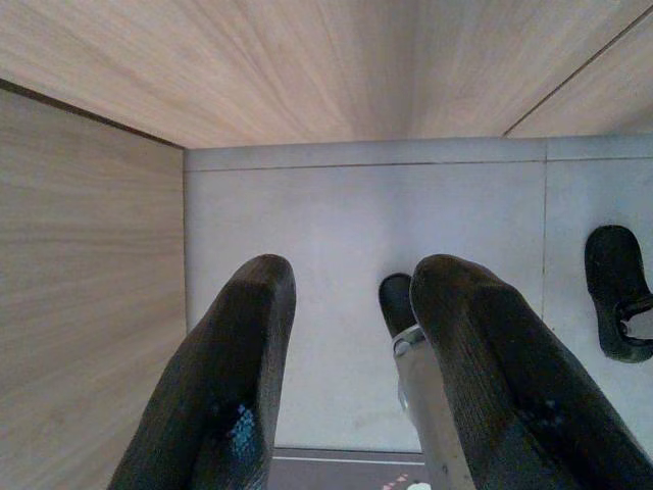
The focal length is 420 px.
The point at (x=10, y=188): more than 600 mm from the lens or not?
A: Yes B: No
B

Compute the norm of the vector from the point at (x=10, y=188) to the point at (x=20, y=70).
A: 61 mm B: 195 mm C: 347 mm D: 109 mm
D

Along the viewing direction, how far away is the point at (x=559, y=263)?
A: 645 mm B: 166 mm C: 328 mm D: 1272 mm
A

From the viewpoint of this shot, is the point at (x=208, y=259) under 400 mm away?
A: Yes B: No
B

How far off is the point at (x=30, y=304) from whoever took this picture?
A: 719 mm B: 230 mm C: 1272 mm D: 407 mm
D

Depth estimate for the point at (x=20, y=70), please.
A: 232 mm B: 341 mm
B

